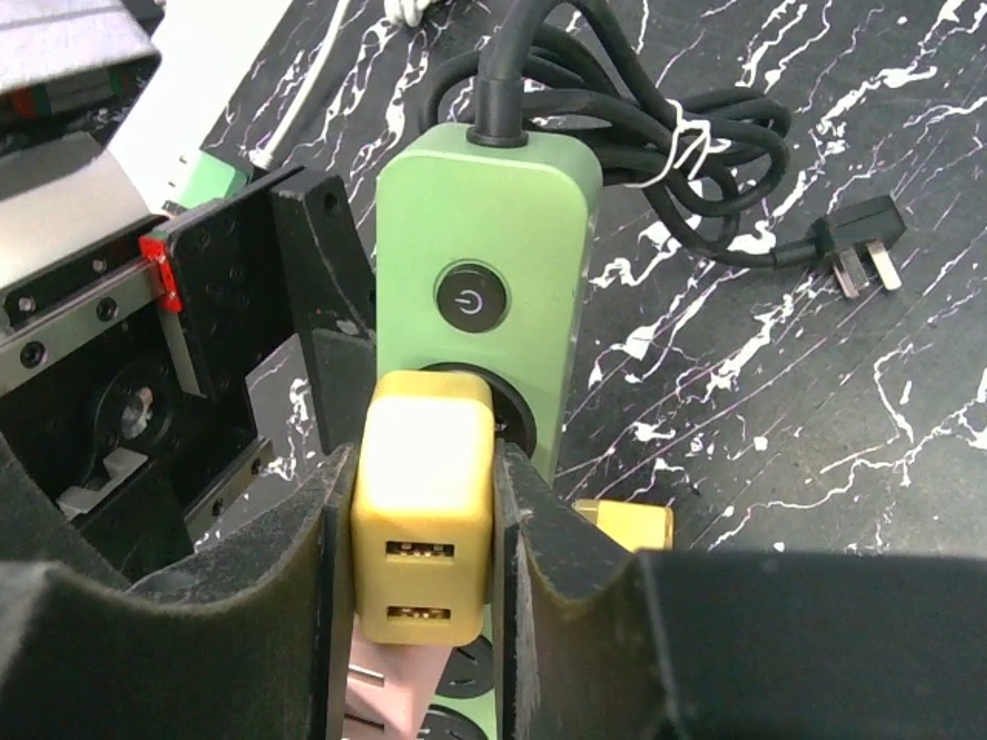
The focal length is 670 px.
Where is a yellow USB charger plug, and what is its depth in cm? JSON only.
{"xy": [421, 526], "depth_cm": 11.6}
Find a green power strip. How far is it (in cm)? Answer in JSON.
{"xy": [488, 202], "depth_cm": 13.5}
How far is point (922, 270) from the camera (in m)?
0.300
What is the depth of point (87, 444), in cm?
16.5
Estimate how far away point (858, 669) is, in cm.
3.1
